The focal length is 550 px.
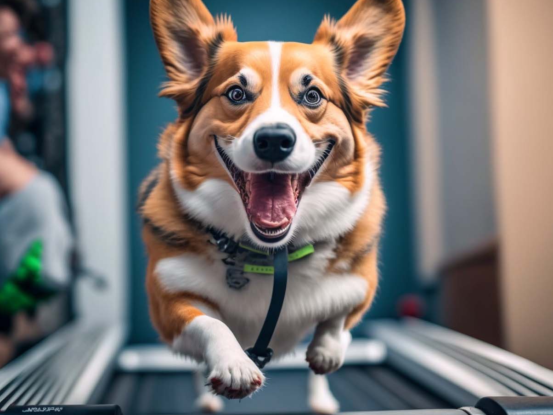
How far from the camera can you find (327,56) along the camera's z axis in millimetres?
638

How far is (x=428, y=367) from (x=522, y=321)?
0.28m

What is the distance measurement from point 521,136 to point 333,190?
843mm

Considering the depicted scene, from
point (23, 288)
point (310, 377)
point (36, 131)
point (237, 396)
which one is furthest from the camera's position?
point (36, 131)

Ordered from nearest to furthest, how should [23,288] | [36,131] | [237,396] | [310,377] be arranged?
[237,396] < [310,377] < [23,288] < [36,131]

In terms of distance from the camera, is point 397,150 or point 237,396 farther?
point 397,150

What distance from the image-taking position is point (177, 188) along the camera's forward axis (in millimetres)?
696

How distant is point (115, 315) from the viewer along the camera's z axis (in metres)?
1.81

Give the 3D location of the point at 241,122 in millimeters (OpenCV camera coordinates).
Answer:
(-39, -95, 618)

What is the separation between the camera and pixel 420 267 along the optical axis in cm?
144

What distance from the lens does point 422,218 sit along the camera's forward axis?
1.52 m

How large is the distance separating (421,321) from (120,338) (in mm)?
943

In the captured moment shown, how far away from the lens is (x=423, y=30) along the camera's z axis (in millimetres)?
1480

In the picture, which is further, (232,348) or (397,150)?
(397,150)

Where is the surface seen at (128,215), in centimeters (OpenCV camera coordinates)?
(-46, 3, 174)

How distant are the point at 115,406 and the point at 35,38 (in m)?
1.50

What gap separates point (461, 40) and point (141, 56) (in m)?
0.97

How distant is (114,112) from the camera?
1.43 m

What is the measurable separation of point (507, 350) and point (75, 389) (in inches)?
39.6

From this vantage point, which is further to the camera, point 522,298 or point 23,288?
point 23,288

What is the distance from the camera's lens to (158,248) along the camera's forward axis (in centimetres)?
72

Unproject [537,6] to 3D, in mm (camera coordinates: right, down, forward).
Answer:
(594, -458, 1225)

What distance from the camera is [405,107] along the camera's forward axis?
4.70ft
